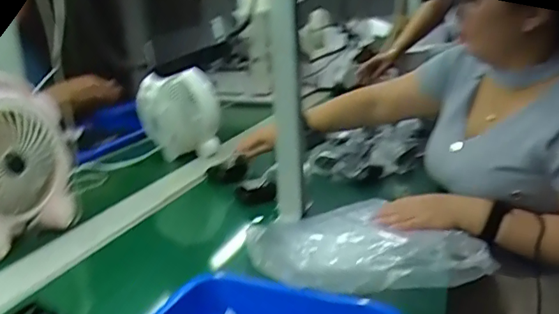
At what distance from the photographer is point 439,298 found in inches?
25.24

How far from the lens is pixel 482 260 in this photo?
665 millimetres

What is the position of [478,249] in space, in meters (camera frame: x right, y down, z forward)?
(0.276, 0.128, 0.695)

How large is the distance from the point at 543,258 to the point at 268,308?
0.496 m

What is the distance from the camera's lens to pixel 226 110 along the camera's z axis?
6.101ft

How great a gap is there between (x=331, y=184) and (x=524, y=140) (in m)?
0.407

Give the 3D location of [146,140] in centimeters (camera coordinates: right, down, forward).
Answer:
(-34.2, -4.2, 128.6)

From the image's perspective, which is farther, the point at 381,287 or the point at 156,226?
the point at 156,226

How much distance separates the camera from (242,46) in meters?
2.270

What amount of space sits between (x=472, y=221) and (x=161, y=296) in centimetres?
91.8

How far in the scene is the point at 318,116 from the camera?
49.27 inches

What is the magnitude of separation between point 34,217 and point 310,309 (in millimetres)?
545

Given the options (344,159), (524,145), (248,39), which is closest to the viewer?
(524,145)

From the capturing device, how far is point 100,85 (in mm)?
1587

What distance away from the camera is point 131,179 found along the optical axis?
1.349 meters

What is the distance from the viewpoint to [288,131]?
866 millimetres

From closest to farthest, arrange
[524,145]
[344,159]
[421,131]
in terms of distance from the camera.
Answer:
1. [524,145]
2. [344,159]
3. [421,131]

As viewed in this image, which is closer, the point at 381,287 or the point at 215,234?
the point at 381,287

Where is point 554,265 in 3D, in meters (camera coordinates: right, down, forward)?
(0.455, 0.179, 0.827)

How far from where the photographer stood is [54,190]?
905mm

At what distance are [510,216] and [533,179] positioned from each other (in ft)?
0.270

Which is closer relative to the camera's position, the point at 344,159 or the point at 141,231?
the point at 344,159

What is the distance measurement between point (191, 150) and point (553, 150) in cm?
83.3
